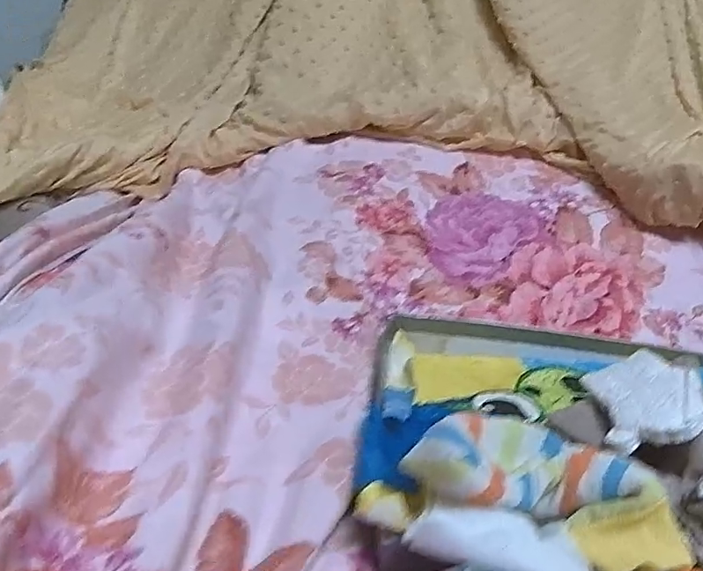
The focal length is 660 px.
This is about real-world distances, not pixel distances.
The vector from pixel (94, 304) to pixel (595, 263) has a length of 47.9 cm.
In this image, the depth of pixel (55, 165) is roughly 59.2 cm.
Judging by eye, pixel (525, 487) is 30.0 cm from the camera.
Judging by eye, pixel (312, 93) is 71.6 cm from the camera.
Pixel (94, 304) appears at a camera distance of 35.6 cm.
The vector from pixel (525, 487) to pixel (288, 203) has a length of 39.2 cm.
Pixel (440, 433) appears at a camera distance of 31.3 cm.
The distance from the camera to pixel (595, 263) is 63.3 cm.
